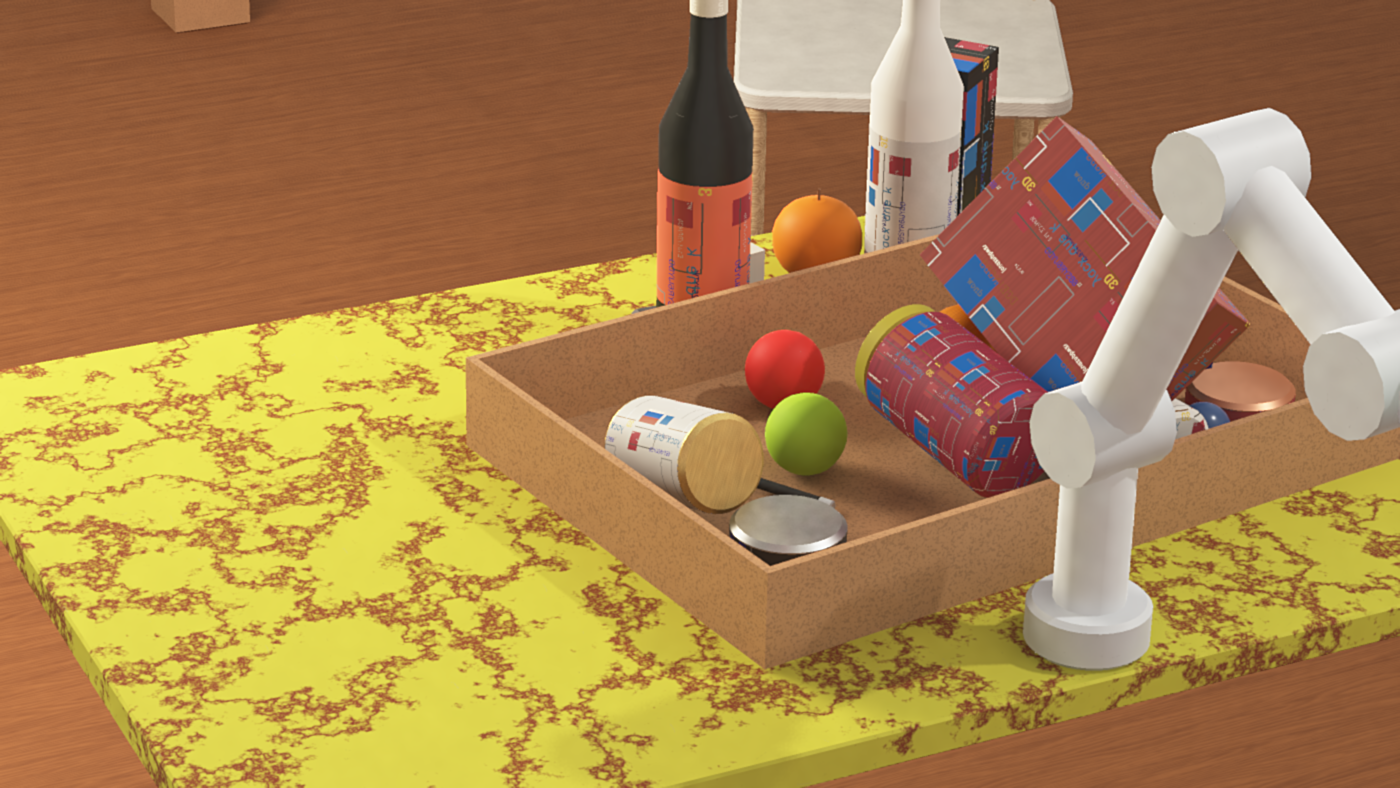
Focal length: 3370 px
The bottle seen at (704, 171) from the jar seen at (952, 398), distance (m)?
=> around 0.36 m
camera to the jar seen at (952, 398) distance pls
Use m.
=> around 2.42 m
How far do you reckon the can seen at (689, 451) is from the box seen at (1060, 262) (m)?
=> around 0.32 m
Taking 1.9 m as the threshold, is the can seen at (689, 451) beyond it from the camera? (yes/no)
=> yes
